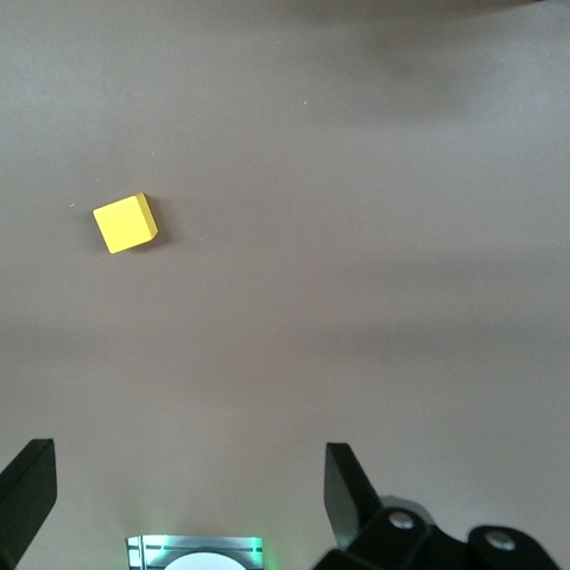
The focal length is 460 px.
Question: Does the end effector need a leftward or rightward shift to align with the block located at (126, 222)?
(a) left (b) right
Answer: (a) left

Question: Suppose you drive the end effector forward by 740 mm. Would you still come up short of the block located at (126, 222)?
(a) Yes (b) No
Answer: (b) No

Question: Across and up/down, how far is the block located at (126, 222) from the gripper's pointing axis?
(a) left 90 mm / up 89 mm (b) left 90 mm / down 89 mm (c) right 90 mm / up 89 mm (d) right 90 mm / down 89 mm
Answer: (a) left 90 mm / up 89 mm

